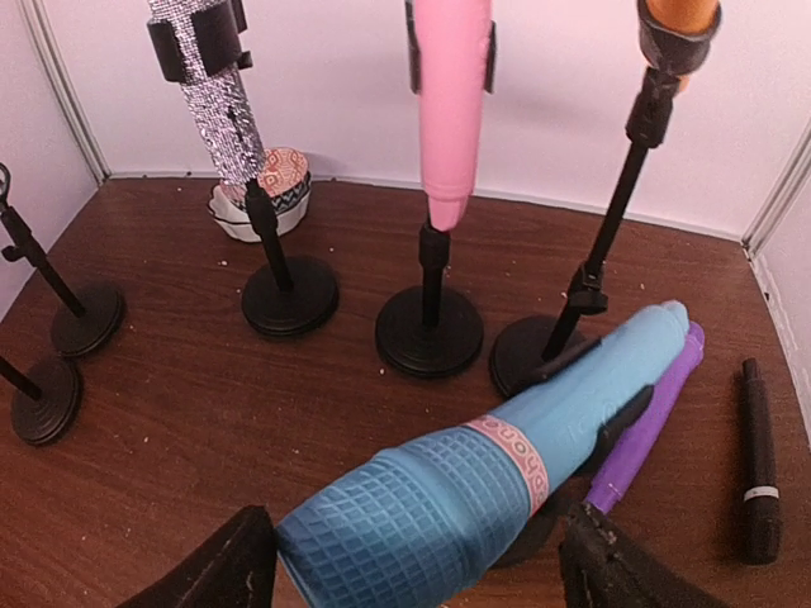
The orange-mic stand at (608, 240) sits two hundred forty-two millimetres from the gripper's fingertips.
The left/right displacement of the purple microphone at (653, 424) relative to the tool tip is two hundred nineteen millimetres right.
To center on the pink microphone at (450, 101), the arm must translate right.
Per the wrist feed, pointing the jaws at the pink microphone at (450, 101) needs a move up.
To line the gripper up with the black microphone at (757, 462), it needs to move three hundred thirty-five millimetres right.
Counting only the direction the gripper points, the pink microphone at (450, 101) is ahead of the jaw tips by one hundred forty-one millimetres.
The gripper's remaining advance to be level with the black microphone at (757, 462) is one hundred fifty-five millimetres.
